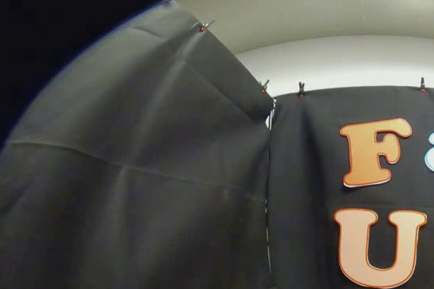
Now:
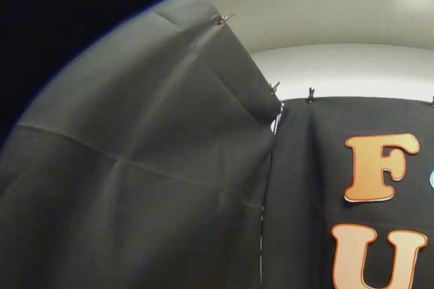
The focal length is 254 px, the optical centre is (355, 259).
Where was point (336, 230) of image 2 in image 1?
[338, 215]
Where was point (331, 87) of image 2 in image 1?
[320, 79]
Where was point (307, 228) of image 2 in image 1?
[310, 215]
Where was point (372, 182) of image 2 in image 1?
[369, 167]
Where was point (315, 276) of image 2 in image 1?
[322, 262]
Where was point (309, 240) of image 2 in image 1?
[313, 227]
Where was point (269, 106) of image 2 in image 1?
[261, 103]
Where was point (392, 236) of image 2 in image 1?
[392, 217]
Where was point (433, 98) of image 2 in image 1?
[421, 83]
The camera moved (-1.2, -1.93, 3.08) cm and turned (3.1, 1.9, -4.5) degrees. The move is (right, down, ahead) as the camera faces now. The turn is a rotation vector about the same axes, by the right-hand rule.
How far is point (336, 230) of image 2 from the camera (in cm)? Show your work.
In image 1: (338, 215)
Lens distortion: too large to triangulate
Depth ~ 94.7 cm
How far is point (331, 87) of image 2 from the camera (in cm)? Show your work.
In image 1: (320, 79)
Lens distortion: too large to triangulate
Depth ~ 101.3 cm
